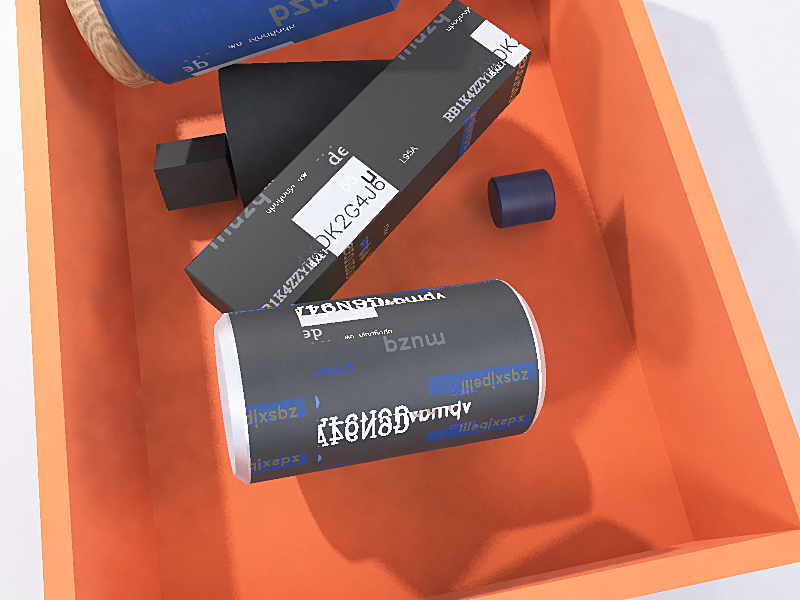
[INFO] farther object (the box near 365,168 | the block near 195,171): the block
[INFO] camera depth of the can near 376,377: 289 millimetres
[INFO] true distance the cylinder near 521,198 to the box near 365,168: 123 millimetres
[INFO] distance the can near 376,377 to the block near 195,171: 217 millimetres
[INFO] sensor-to-cylinder near 521,198 distance: 452 millimetres
[INFO] estimated depth of the surface at 75,462: 323 millimetres
